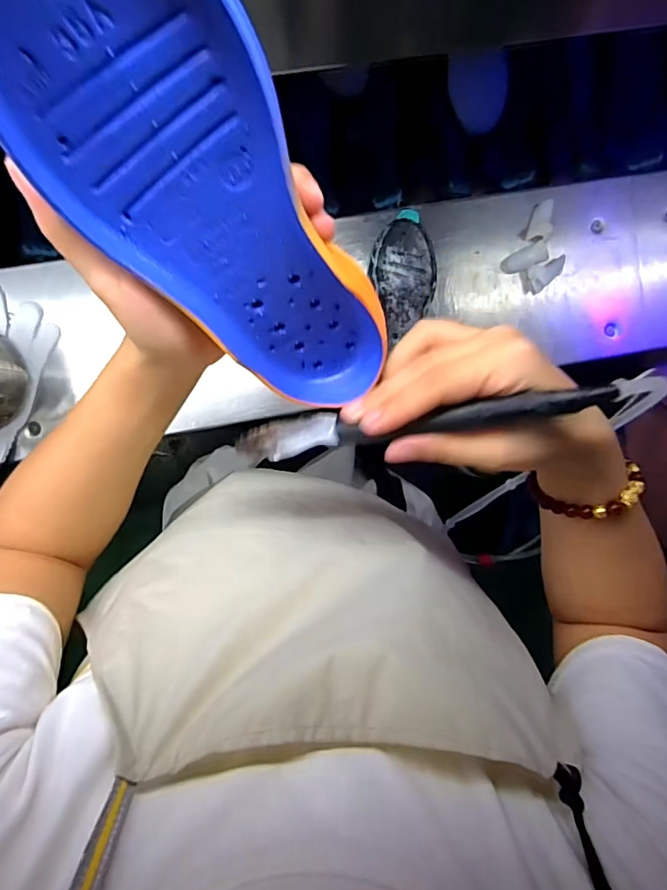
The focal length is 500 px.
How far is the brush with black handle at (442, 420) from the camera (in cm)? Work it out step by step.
Opposite edges: (237, 446), (617, 388)
Physical size ≈ 18.2 cm
Apparent size = √((617 − 237)² + (446 − 388)²) = 384 px
Depth = focal length × physical size ÷ apparent size = 500 × 18.2 ÷ 384 = 23.7 cm
